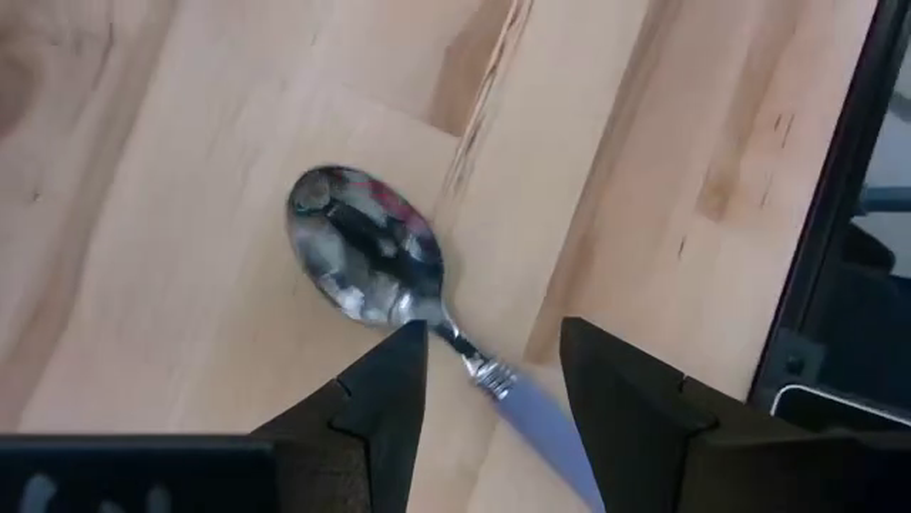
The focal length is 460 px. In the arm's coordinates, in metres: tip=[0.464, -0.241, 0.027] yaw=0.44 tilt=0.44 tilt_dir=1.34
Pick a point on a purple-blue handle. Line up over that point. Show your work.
Purple-blue handle: pixel (530, 408)
Going straight down, the gripper lands at: (472, 327)
Offset right in the picture ≈ 0.017 m
Offset up in the picture ≈ -0.023 m
Picture right, in the arm's axes = (cos(yaw), sin(yaw)) = (cos(0.44), sin(0.44)) = (0.905, 0.426)
Picture up, in the arm's axes = (-sin(yaw), cos(yaw)) = (-0.426, 0.905)
Move = offset right × picture right + offset up × picture up = 0.017 × (0.905, 0.426) + (-0.023) × (-0.426, 0.905) = (0.025, -0.014) m
New position = tip + move = (0.464, -0.241) + (0.025, -0.014) = (0.489, -0.255) m
Length of the move = √(0.025² + (-0.014)²) = 0.029 m
Lined up already (within 0.02 m)? 0.029 ≥ 0.02, so no
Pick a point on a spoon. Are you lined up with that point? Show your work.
Spoon: pixel (367, 254)
Going straight down, the gripper lands at: (472, 327)
Offset right in the picture ≈ -0.030 m
Offset up in the picture ≈ 0.021 m
Picture right, in the arm's axes = (cos(yaw), sin(yaw)) = (cos(0.44), sin(0.44)) = (0.905, 0.426)
Picture up, in the arm's axes = (-sin(yaw), cos(yaw)) = (-0.426, 0.905)
Move = offset right × picture right + offset up × picture up = -0.030 × (0.905, 0.426) + 0.021 × (-0.426, 0.905) = (-0.036, 0.006) m
New position = tip + move = (0.464, -0.241) + (-0.036, 0.006) = (0.428, -0.235) m
Length of the move = √((-0.036)² + 0.006²) = 0.036 m
Lined up (within 0.02 m)? 0.036 ≥ 0.02, so no
